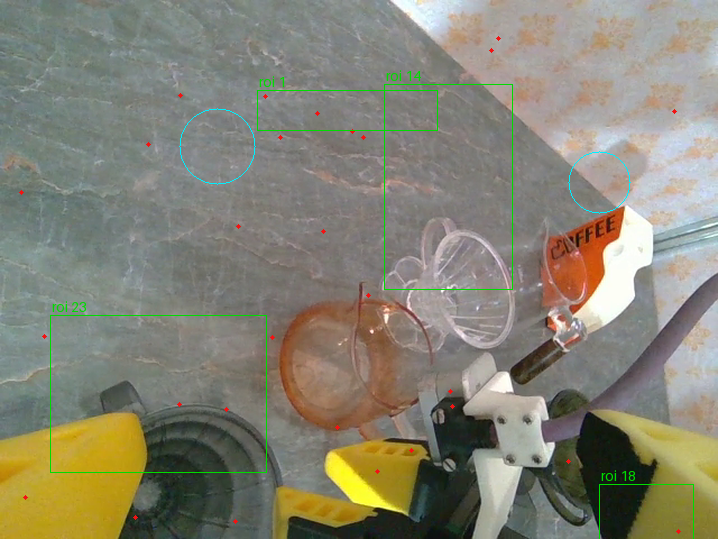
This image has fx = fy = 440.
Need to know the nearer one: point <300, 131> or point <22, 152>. point <22, 152>
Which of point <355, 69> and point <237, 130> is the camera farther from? point <355, 69>
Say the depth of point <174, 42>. 369 millimeters
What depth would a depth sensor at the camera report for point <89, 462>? 77 millimeters
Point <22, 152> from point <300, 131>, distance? 223 millimeters
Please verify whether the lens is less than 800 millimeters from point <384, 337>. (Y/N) Y
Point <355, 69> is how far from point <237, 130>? 187 millimeters
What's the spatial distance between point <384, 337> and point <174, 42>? 315 millimeters
